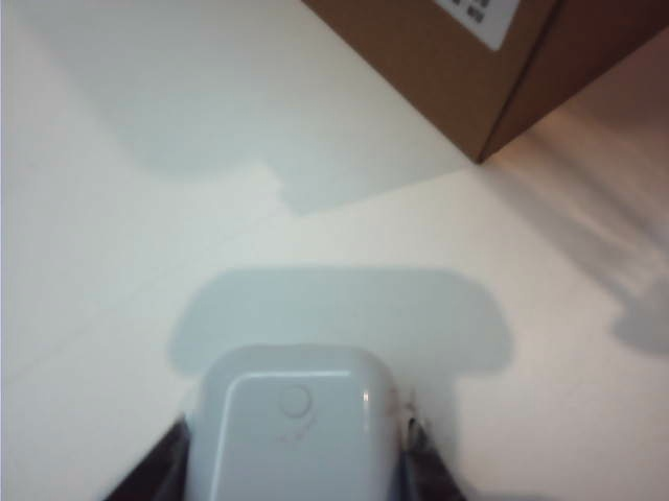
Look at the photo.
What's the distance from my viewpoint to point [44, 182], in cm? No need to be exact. 13 cm
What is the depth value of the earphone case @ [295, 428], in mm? 86 mm
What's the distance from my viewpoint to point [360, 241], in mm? 130 mm
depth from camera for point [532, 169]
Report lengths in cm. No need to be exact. 14 cm
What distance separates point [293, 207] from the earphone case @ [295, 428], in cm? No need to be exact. 7 cm
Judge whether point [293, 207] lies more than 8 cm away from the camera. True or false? true
